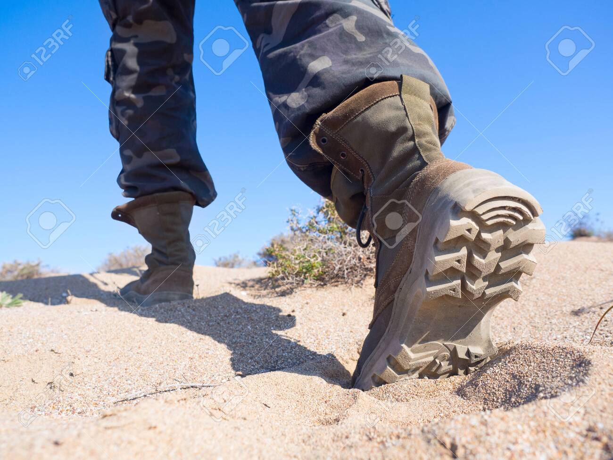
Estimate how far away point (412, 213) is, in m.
0.423
